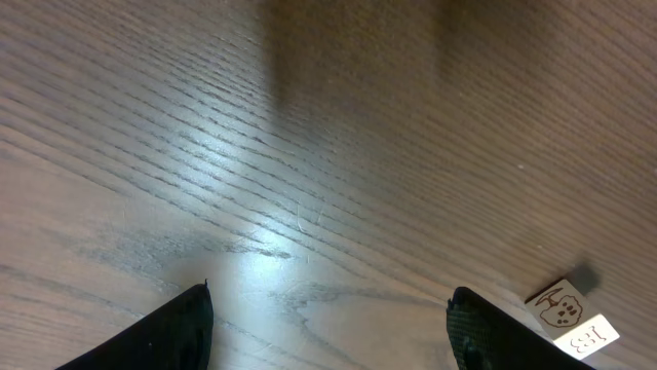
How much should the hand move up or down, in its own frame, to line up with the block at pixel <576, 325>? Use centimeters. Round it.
Down 8 centimeters.
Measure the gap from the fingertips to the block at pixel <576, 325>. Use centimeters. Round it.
Approximately 18 centimeters.
